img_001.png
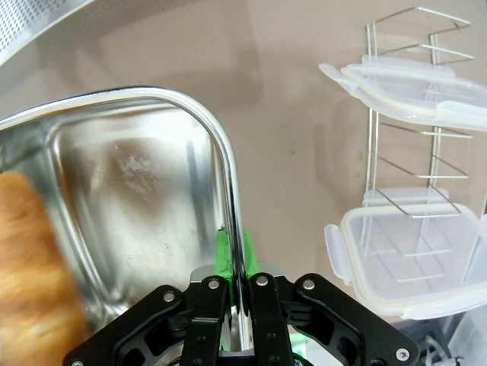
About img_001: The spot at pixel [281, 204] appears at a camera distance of 332 millimetres.
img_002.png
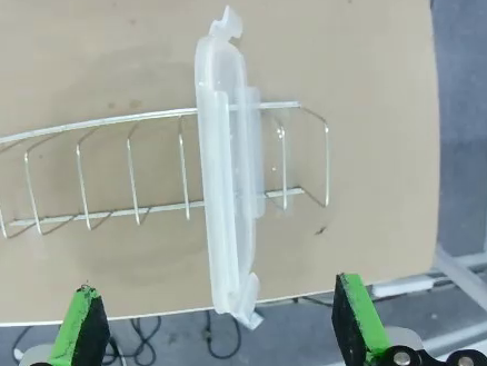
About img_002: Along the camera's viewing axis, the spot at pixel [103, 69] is 357 millimetres out.
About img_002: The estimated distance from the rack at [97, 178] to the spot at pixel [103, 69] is 105 millimetres.
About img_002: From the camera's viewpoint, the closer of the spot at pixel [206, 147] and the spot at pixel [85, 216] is the spot at pixel [206, 147].
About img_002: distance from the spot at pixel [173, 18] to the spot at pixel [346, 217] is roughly 265 millimetres
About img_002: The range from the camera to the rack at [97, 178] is 378 millimetres.
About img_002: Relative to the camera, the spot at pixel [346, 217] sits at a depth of 420 millimetres.
